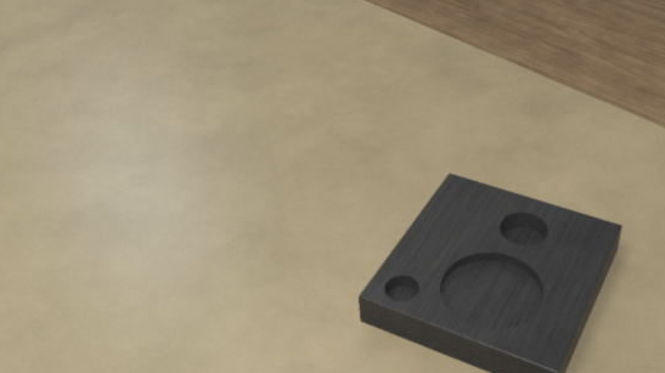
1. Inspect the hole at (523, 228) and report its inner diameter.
About 25 mm.
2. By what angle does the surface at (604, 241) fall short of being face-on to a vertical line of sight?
About 0°.
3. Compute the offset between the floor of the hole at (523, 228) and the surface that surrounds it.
About 11 mm.
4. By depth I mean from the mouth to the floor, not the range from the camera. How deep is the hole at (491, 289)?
About 6 mm.
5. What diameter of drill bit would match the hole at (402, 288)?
About 17 mm.
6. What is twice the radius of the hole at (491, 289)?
About 50 mm.
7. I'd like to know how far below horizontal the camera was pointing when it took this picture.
About 40°.
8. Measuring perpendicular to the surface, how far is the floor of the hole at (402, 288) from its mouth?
About 8 mm.
